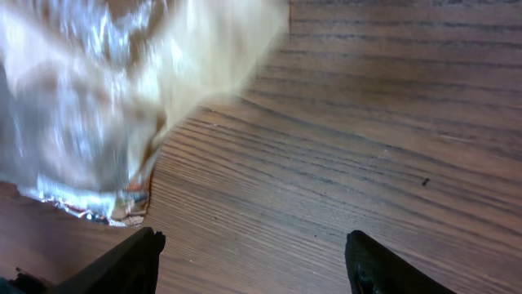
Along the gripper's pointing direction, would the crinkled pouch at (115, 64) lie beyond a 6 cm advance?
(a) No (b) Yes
b
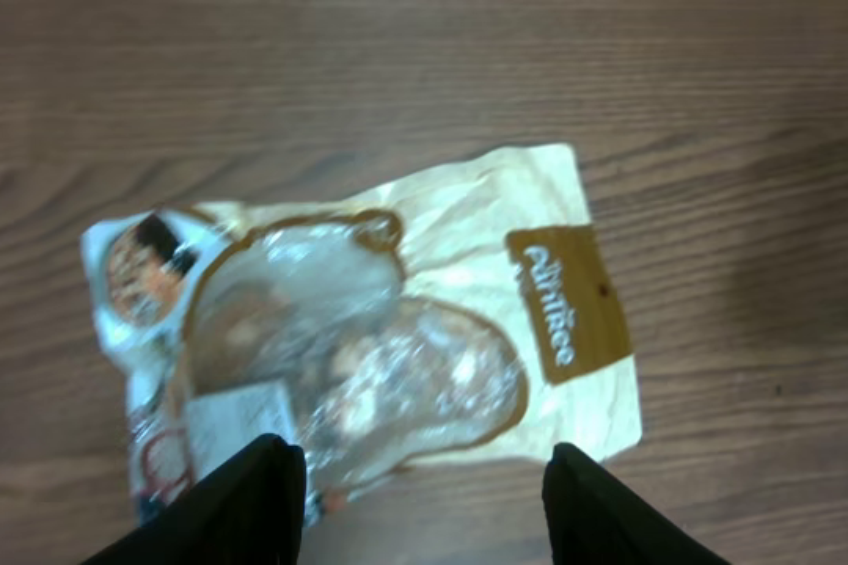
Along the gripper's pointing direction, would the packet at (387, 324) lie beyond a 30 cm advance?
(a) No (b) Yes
a
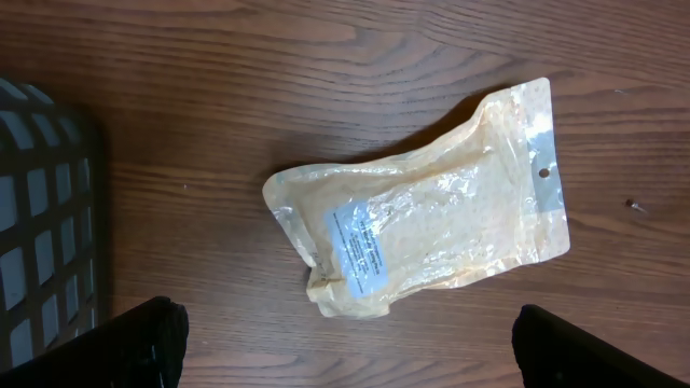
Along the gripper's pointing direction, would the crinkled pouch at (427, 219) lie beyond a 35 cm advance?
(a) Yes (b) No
b
